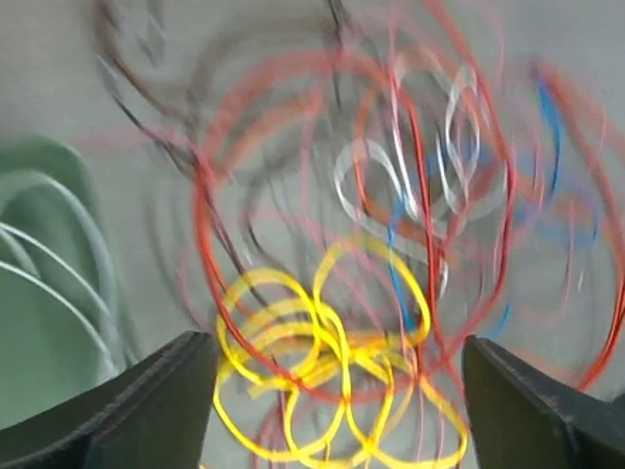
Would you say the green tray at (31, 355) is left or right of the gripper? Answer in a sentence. Compared with the jaws, the green tray at (31, 355) is off to the left.
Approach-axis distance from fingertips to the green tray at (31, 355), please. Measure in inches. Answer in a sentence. To be level with the green tray at (31, 355), the gripper must still advance 1.5 inches.
